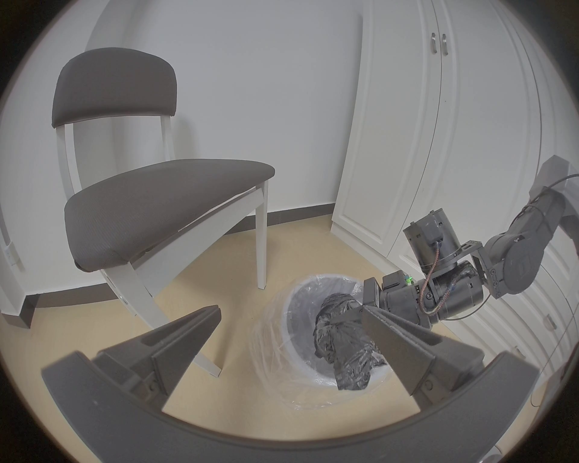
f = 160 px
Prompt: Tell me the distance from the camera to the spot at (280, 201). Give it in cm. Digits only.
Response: 92.4

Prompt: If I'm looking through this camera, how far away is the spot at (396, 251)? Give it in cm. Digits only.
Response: 61.0

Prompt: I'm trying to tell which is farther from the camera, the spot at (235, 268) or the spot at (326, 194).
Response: spot at (326, 194)

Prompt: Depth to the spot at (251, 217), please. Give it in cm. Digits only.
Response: 87.3

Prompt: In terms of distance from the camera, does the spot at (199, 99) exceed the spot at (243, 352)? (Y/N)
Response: Y

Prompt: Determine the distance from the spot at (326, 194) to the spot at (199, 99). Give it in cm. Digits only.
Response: 94.2

